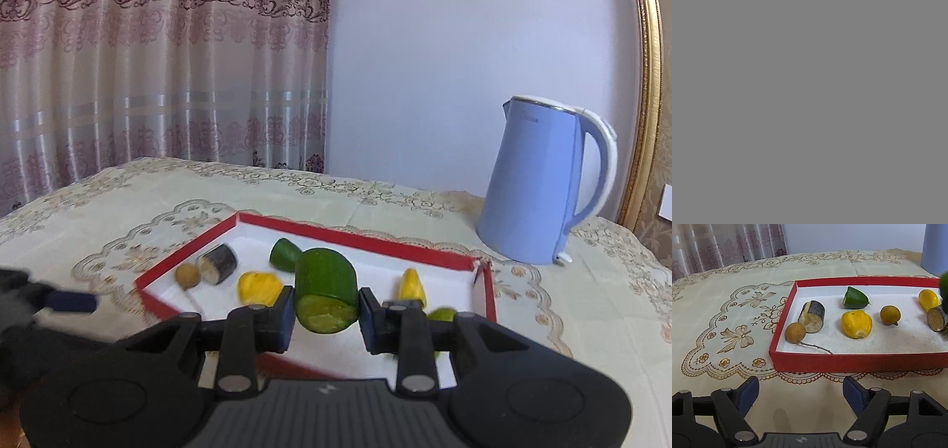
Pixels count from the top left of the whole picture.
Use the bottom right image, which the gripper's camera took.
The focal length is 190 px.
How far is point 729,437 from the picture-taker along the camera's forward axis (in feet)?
0.190

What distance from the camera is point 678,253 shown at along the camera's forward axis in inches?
26.78

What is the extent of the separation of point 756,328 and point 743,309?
0.078 meters

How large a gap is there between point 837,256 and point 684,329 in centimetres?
47.2

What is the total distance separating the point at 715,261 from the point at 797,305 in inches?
31.72

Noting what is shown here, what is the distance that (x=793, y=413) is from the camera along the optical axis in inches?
7.10

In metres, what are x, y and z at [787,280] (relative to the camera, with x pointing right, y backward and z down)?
(-0.052, -0.439, -0.132)

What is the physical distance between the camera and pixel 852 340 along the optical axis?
0.252m

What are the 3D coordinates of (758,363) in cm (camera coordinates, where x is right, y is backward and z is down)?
(-6.6, -23.8, 3.6)

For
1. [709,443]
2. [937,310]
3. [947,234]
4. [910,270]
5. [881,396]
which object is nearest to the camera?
[709,443]

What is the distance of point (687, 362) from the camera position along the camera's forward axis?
0.250 meters

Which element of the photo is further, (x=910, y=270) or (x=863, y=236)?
(x=863, y=236)

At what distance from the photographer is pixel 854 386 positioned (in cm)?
11.6

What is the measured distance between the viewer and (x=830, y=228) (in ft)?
3.593

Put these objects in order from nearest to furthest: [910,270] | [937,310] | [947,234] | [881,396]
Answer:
1. [881,396]
2. [937,310]
3. [947,234]
4. [910,270]

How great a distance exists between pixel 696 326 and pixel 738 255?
0.817 metres

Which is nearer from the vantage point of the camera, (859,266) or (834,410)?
(834,410)

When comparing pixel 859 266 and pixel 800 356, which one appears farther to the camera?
pixel 859 266

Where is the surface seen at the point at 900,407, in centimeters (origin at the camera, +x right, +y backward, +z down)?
(4.8, -8.9, 3.8)

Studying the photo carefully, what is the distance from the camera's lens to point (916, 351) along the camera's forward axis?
22.4 cm

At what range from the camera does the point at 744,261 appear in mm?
1064

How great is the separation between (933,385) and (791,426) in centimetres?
16.3

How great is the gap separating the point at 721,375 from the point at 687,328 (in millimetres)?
180
